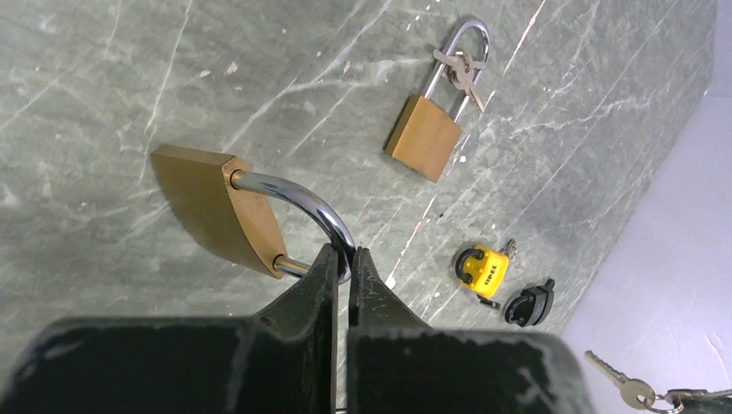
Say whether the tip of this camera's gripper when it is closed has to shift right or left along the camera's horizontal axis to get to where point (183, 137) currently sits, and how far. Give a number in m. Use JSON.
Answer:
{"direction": "left", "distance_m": 0.081}

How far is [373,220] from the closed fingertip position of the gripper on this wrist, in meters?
0.133

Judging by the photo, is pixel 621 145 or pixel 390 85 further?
pixel 621 145

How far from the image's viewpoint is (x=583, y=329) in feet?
2.533

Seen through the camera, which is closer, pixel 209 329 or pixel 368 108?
pixel 209 329

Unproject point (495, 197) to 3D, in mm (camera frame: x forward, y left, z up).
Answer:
(377, -133, 12)

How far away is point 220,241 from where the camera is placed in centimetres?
17.7

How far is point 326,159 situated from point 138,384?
20.8cm

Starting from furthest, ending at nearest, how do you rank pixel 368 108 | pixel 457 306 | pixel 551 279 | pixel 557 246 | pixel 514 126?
pixel 551 279 → pixel 557 246 → pixel 457 306 → pixel 514 126 → pixel 368 108

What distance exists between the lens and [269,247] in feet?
0.572

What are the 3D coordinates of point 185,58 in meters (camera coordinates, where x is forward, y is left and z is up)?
(0.166, 0.081, 0.068)

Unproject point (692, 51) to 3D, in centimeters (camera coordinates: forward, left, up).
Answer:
(58.2, -51.6, 24.9)

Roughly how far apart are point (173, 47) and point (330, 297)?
0.138 m

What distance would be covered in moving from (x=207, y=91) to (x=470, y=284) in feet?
0.979

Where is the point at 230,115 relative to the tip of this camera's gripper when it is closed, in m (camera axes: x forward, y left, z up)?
(0.039, 0.062, 0.065)

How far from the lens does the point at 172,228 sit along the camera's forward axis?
0.191 metres

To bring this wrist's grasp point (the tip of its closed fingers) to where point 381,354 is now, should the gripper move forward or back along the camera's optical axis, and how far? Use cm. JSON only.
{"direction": "back", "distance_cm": 11.6}

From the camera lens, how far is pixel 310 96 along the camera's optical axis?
0.692 feet

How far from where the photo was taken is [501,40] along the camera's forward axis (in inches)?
11.54

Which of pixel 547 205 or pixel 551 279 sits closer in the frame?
pixel 547 205

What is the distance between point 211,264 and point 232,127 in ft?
0.261

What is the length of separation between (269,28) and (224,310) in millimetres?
165

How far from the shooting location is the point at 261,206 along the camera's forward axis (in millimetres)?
166

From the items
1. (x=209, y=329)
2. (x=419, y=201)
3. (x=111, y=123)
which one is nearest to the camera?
(x=209, y=329)

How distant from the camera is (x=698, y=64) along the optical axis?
0.628 m

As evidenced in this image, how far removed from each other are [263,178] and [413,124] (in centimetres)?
13.4

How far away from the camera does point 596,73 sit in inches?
16.26
